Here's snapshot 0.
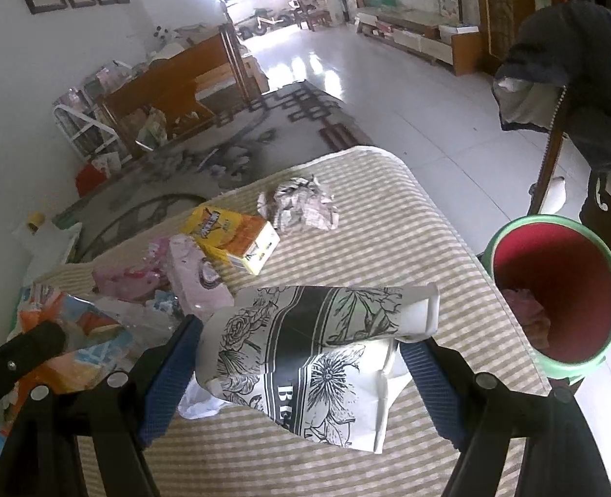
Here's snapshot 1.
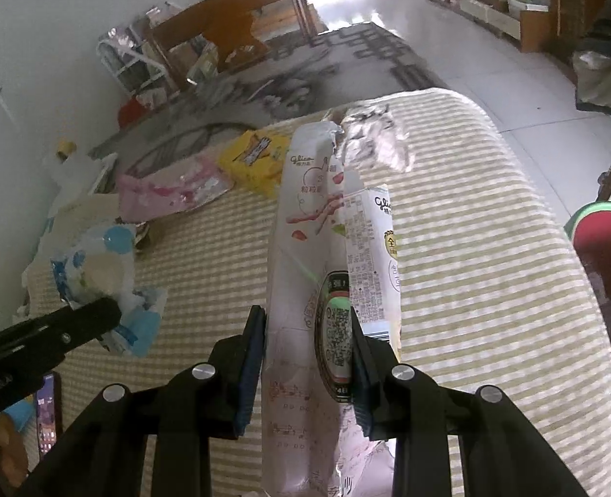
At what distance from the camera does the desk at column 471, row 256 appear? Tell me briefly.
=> 0.207 meters.
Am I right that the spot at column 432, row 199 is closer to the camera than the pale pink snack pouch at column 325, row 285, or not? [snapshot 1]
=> no
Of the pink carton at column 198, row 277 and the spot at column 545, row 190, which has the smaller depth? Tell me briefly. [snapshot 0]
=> the pink carton at column 198, row 277
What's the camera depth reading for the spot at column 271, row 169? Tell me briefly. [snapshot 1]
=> 0.278 meters.
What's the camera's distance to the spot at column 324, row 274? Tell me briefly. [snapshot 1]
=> It's roughly 0.106 meters from the lens.
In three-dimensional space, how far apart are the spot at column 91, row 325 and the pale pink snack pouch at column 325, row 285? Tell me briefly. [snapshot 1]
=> Around 0.126 meters.
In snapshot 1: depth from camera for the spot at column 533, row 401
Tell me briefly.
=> It's 0.136 meters away.
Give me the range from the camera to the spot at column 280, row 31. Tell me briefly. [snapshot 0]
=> Roughly 4.377 meters from the viewpoint.
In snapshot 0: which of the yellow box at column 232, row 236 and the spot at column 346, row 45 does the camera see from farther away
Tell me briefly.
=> The spot at column 346, row 45 lies farther out.
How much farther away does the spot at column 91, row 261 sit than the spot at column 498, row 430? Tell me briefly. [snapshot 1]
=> Just about 0.102 meters.
